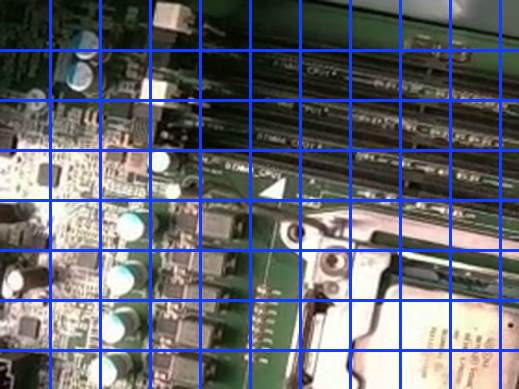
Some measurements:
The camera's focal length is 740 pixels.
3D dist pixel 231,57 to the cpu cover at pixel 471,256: 86 millimeters
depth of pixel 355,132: 200 millimeters
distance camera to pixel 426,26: 195 millimeters
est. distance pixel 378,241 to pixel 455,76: 49 millimeters
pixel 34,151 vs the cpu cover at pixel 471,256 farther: pixel 34,151
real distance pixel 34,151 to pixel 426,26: 118 millimeters
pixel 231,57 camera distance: 208 millimeters
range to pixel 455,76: 193 millimeters
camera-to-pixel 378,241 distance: 199 millimeters
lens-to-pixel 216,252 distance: 205 millimeters
